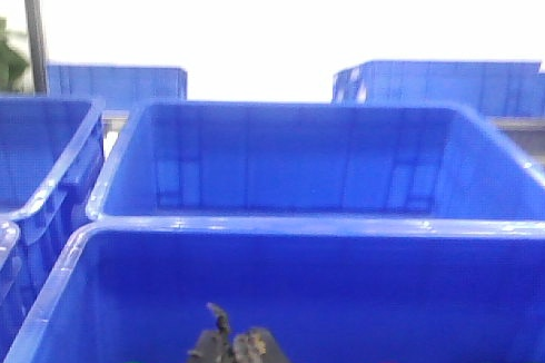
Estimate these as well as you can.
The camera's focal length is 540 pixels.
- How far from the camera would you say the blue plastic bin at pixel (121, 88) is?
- about 168.2cm
